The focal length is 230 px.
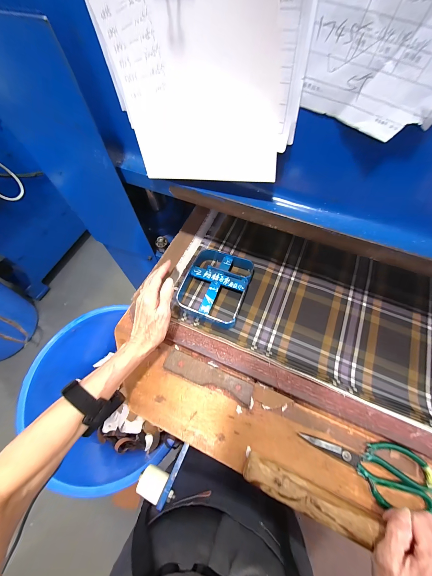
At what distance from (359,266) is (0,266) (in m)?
2.143

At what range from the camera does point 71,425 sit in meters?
0.276

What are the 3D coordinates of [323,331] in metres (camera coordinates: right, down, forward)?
(0.189, 0.077, 0.399)

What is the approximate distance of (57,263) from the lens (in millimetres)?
1570

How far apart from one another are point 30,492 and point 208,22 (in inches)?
19.55

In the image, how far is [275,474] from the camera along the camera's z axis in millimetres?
302

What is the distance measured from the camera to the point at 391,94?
0.187 metres

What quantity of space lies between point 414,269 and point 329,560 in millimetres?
1246

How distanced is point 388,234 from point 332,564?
50.73 inches

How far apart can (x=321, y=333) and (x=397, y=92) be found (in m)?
0.323

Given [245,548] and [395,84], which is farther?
[245,548]

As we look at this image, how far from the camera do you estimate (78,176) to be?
1306 millimetres

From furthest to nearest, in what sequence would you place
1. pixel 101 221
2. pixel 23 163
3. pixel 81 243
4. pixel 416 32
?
pixel 81 243 → pixel 101 221 → pixel 23 163 → pixel 416 32

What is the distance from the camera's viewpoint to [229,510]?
14.76 inches

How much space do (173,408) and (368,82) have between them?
1.508 feet

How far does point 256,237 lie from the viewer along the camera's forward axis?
19.44 inches

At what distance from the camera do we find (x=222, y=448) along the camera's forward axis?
347 millimetres

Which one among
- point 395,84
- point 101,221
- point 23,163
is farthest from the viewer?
point 101,221

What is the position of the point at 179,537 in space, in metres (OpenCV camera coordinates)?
(-0.054, 0.367, 0.333)

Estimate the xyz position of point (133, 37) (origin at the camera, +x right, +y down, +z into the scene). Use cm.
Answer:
(-8.3, -25.3, 22.8)

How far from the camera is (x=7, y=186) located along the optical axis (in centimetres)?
111.8

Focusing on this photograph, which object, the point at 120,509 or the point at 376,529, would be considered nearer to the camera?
the point at 376,529

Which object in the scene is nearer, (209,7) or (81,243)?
(209,7)
